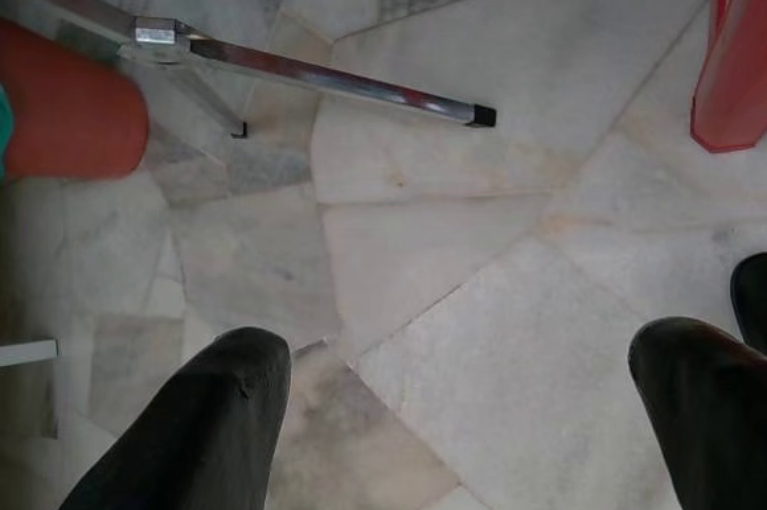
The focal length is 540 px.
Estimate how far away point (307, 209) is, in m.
0.769
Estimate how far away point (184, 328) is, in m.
0.902
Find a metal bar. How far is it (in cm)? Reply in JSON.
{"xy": [236, 58], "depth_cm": 48.4}
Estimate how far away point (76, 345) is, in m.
1.040
